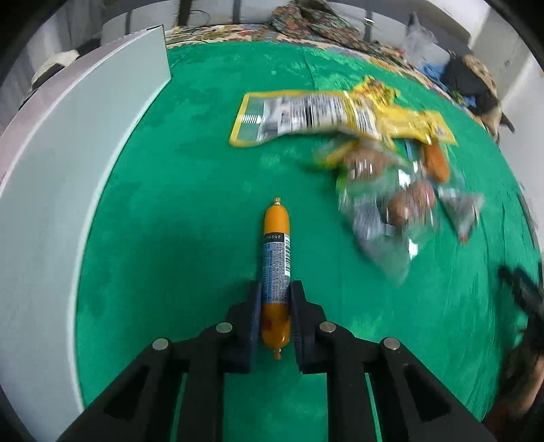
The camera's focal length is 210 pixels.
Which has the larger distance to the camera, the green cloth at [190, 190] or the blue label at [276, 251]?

That would be the green cloth.

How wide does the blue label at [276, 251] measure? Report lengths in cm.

Somewhere near 1.5 cm.

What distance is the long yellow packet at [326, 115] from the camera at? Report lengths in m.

Somewhere near 0.157 m.

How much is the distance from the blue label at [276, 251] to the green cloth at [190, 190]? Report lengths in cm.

They're about 8.1 cm apart.

